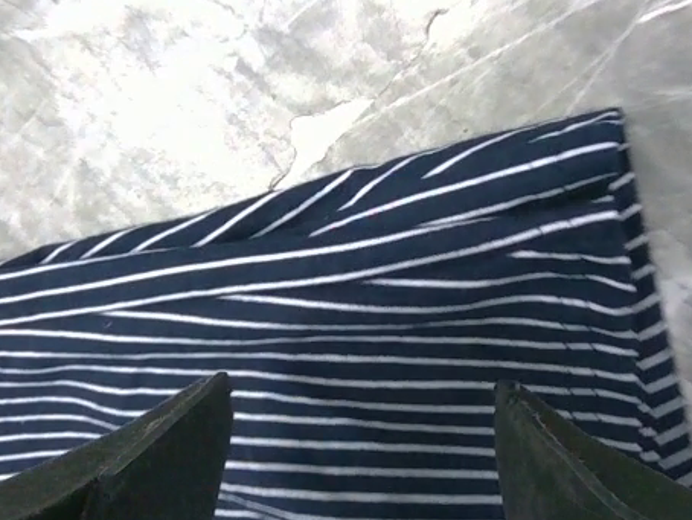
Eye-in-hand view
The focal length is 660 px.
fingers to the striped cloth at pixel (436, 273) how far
32 millimeters
